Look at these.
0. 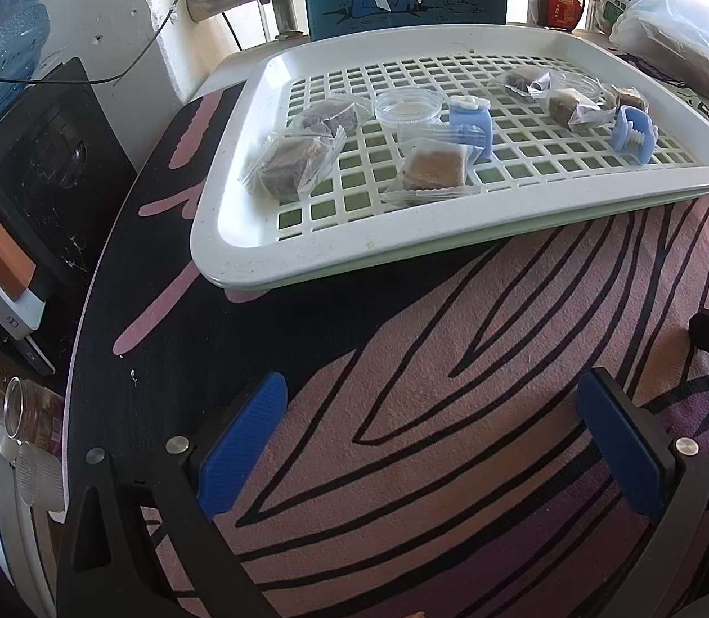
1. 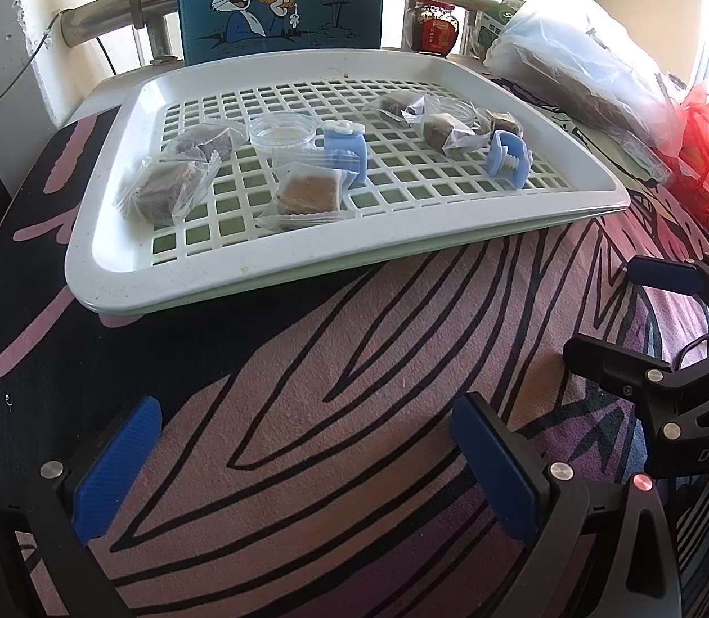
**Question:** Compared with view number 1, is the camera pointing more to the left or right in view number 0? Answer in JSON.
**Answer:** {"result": "left"}

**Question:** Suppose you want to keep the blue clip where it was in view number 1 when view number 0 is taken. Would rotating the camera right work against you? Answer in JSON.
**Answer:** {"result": "no"}

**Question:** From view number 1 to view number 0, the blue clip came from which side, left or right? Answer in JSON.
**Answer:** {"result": "left"}

